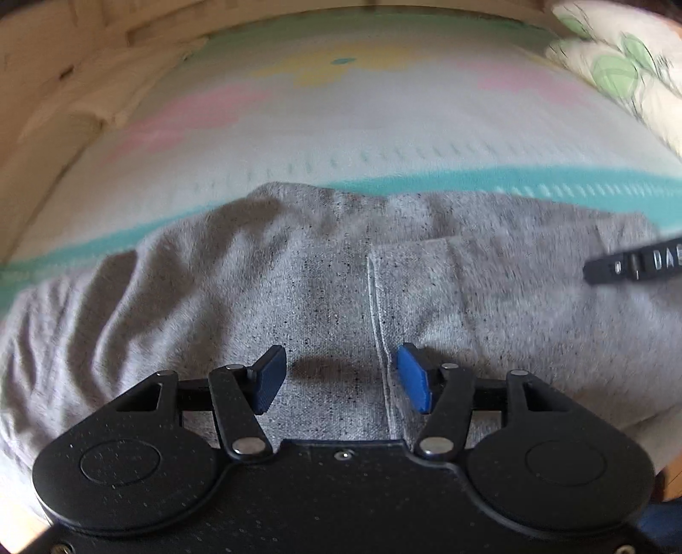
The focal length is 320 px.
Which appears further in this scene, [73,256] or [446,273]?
[73,256]

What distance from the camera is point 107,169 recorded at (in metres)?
0.363

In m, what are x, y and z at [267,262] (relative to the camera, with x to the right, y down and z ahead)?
(-0.043, -0.011, 0.173)

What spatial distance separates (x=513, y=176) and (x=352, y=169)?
0.155 metres

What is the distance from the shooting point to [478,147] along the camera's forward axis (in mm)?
295

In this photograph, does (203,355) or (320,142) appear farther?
(320,142)

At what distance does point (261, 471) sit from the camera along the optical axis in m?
0.053

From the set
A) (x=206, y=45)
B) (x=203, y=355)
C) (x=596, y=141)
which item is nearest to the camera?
(x=203, y=355)

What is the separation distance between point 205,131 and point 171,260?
0.978 feet

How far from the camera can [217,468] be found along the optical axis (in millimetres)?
51

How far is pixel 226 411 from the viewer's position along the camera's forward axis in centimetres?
7.2

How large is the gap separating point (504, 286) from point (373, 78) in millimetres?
434

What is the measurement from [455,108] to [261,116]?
0.259 m

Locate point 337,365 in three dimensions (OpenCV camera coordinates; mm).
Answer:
(-4, 38, 142)

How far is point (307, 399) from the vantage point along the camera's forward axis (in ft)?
0.446

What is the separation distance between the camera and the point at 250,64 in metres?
0.560

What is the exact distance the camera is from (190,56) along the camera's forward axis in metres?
0.753

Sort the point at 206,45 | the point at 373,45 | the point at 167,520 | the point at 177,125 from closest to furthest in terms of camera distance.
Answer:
the point at 167,520 → the point at 177,125 → the point at 373,45 → the point at 206,45

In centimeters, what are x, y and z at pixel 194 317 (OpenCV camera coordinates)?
(-8.1, 1.9, 15.7)

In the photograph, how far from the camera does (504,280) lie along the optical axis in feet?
0.511

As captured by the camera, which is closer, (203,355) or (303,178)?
(203,355)

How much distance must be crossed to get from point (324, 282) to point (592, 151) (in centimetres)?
39.5

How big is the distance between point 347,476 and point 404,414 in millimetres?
84
